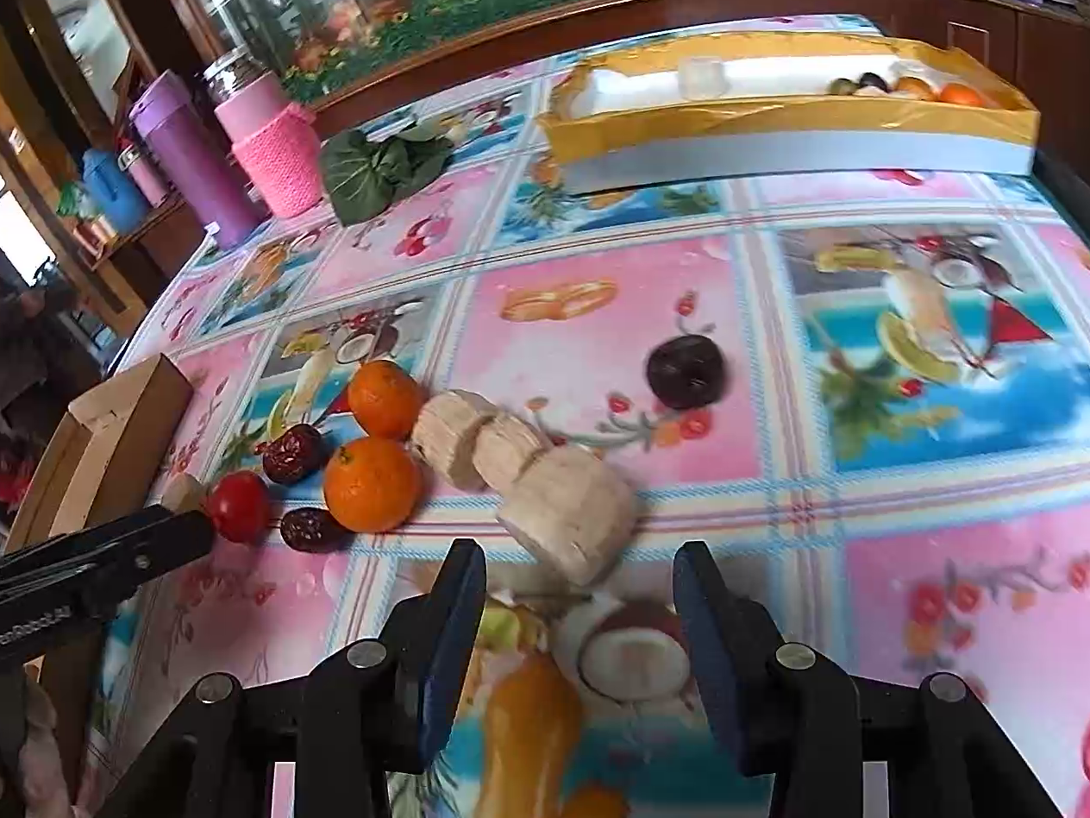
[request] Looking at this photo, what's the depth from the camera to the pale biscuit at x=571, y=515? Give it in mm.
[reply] roughly 136 mm
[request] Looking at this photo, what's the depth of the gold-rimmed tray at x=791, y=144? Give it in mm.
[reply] roughly 233 mm
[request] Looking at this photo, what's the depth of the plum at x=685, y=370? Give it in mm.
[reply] roughly 167 mm
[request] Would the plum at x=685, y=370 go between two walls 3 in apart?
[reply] yes
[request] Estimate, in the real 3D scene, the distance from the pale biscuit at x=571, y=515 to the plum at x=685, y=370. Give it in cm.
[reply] roughly 6.3 cm
